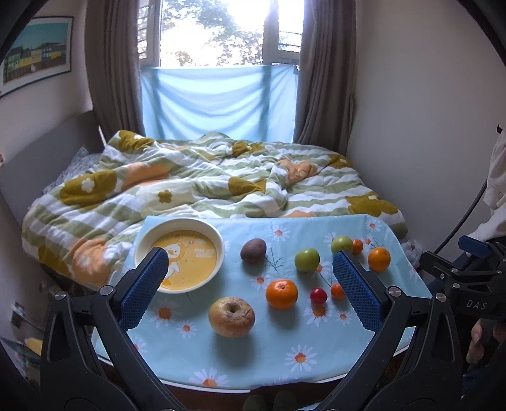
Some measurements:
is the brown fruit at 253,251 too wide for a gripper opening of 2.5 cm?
Yes.

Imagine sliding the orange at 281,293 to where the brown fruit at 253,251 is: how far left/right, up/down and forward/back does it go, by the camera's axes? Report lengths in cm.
Left by 4.6 cm, then up by 5.0 cm, then forward by 8.5 cm.

